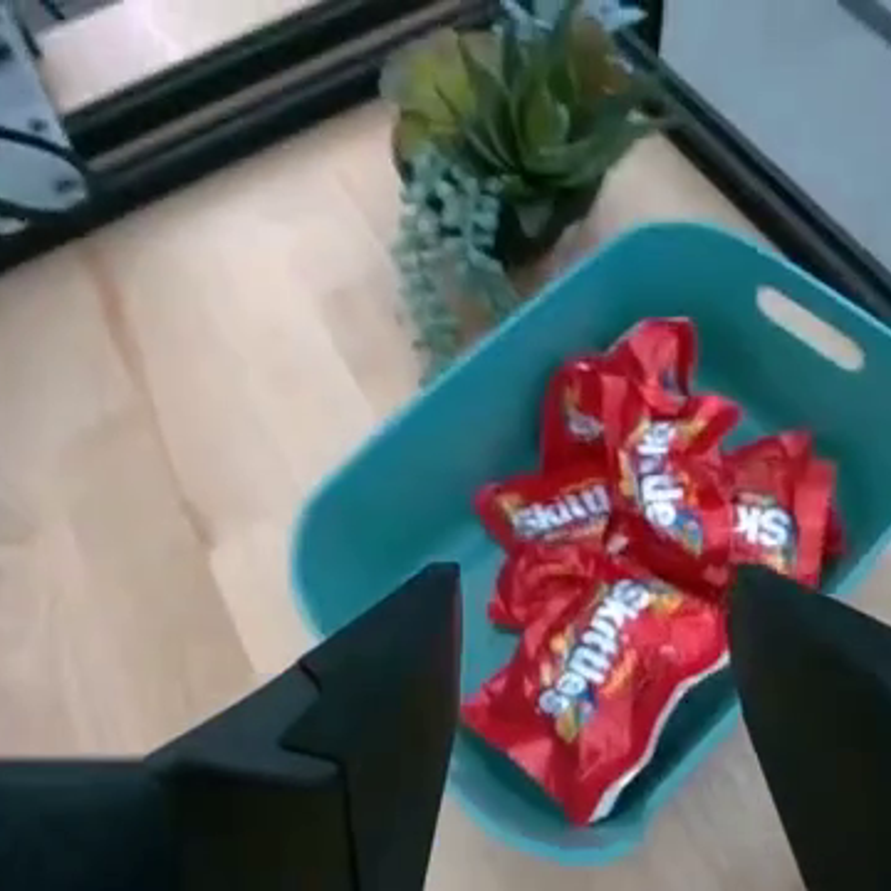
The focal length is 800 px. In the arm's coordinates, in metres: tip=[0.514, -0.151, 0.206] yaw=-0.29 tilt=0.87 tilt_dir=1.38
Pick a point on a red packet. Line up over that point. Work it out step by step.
Red packet: pixel (572, 709)
Spot straight below the gripper: (619, 761)
Offset right in the image ≈ -0.015 m
Offset up in the image ≈ 0.019 m
Image right, in the arm's axes = (cos(yaw), sin(yaw)) = (cos(-0.29), sin(-0.29)) = (0.958, -0.286)
Image up, in the arm's axes = (-sin(yaw), cos(yaw)) = (0.286, 0.958)
Move = offset right * image right + offset up * image up = -0.015 * (0.958, -0.286) + 0.019 * (0.286, 0.958) = (-0.009, 0.022) m
New position = tip + move = (0.514, -0.151) + (-0.009, 0.022) = (0.505, -0.129) m
Length of the move = sqrt((-0.009)^2 + 0.022^2) = 0.024 m
Already lined up (within 0.02 m)? 0.024 >= 0.02, so no
